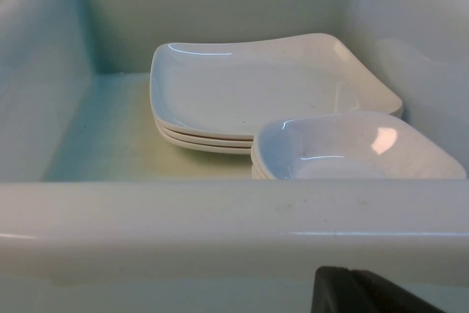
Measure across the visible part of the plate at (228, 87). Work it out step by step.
Real size ≈ 23.4 cm
Opposite edges: (150, 95), (378, 80)
Apparent size = sqrt((378 - 150)^2 + (95 - 80)^2) = 228 px
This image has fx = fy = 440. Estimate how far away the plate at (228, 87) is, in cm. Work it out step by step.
Distance = focal length * real size / apparent size = 440 * 23.4 / 228 = 45.2 cm
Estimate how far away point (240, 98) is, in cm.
46.7
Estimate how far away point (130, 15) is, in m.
0.544
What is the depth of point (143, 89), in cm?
55.1
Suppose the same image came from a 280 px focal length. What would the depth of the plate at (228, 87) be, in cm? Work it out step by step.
Distance = focal length * real size / apparent size = 280 * 23.4 / 228 = 28.7 cm
